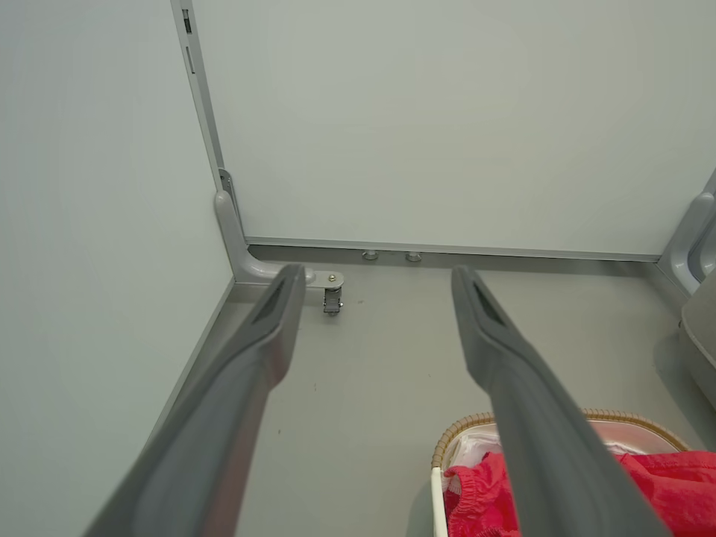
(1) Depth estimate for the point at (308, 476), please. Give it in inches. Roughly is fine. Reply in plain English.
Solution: Looking through the camera, the point at (308, 476) is about 19in away.
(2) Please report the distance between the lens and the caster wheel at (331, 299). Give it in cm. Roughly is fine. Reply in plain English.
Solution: The z-distance from the camera to the caster wheel at (331, 299) is 66cm.
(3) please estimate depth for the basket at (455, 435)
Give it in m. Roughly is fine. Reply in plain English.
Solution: From the lens, the basket at (455, 435) is about 0.38m away.
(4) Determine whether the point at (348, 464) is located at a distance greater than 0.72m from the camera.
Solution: No
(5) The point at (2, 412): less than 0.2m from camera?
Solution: No
